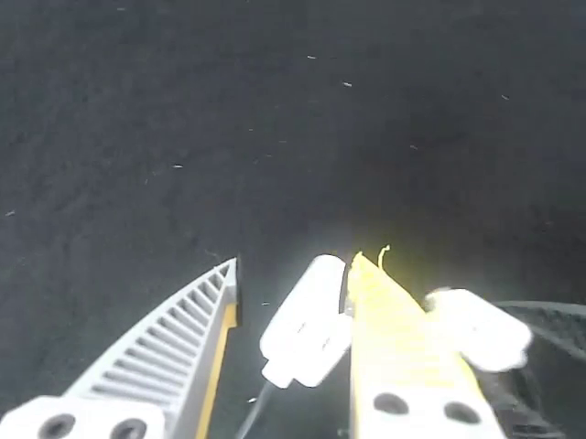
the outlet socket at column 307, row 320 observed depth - 168 millimeters
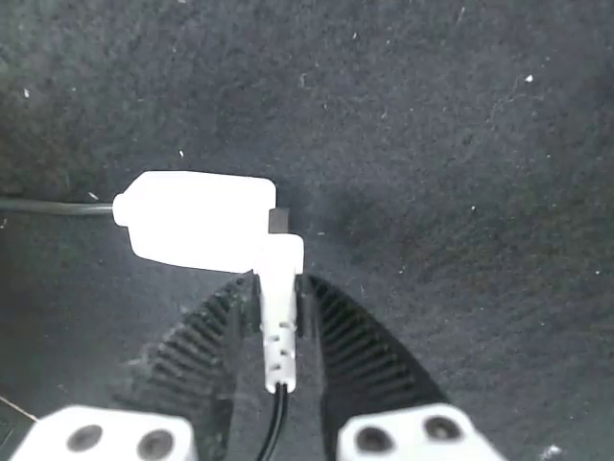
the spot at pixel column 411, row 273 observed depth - 169 millimeters
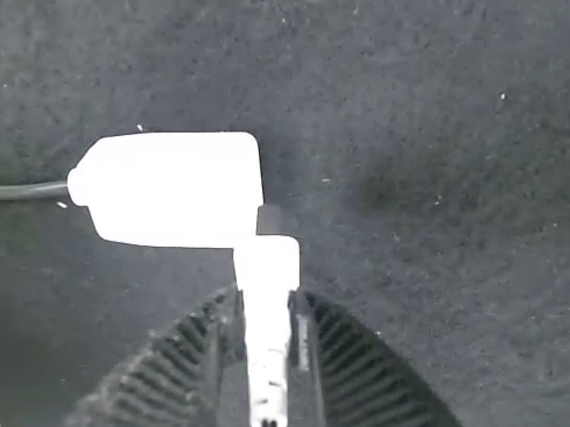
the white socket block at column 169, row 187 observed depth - 144 millimeters
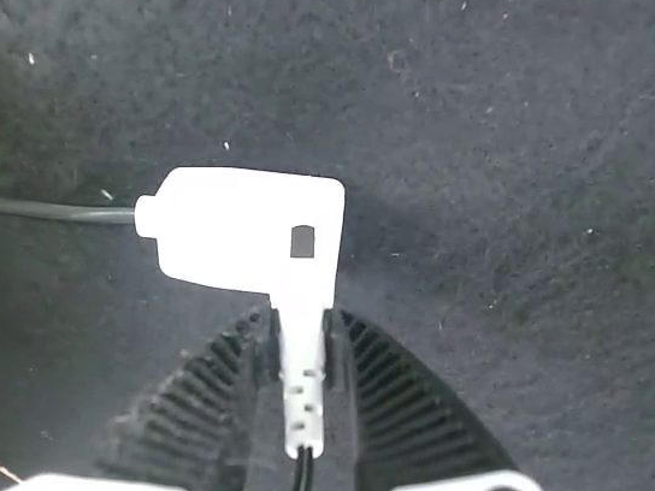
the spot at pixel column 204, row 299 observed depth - 175 millimeters
